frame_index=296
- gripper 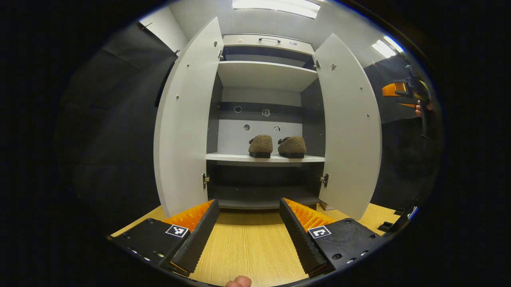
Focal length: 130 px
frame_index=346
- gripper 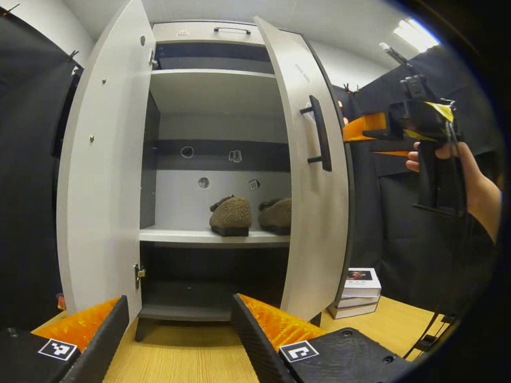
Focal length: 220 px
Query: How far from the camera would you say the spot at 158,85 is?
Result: Approx. 0.474 metres
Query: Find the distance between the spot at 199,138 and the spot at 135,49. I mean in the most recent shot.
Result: Approx. 0.418 metres
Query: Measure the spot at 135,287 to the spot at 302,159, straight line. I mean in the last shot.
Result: Approx. 0.395 metres
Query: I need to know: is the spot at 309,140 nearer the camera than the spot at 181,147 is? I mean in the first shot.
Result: Nope
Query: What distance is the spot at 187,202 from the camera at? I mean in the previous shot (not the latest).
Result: Approx. 0.256 metres
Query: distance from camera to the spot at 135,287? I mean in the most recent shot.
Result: Approx. 0.329 metres
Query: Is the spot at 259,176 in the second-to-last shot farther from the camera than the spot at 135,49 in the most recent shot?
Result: Yep
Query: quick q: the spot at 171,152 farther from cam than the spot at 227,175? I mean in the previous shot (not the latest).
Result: Nope
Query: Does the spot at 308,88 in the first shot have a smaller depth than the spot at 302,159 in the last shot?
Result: Nope
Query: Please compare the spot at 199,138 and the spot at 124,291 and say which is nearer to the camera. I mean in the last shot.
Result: The spot at 124,291
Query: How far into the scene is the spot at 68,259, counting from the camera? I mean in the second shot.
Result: Approx. 0.133 metres
